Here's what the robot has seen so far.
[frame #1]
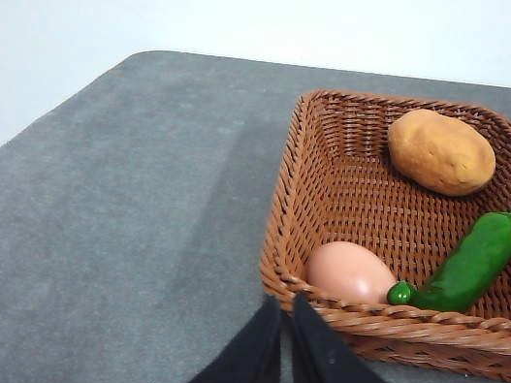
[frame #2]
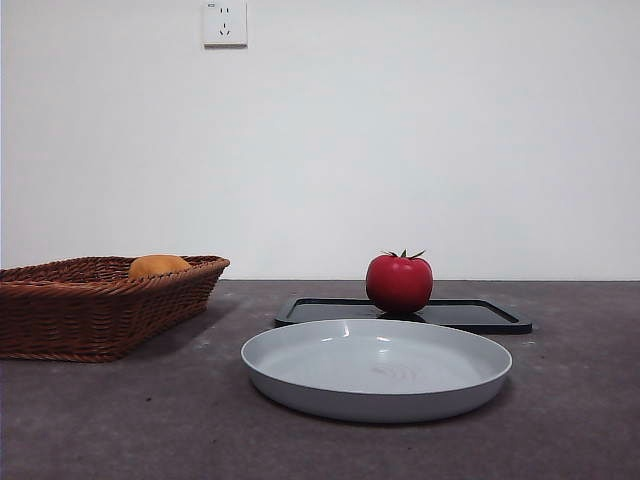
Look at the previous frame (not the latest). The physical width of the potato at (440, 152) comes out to 6 cm.
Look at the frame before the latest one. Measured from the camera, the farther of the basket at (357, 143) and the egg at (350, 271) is the basket.
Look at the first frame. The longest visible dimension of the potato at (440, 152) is 9 cm.
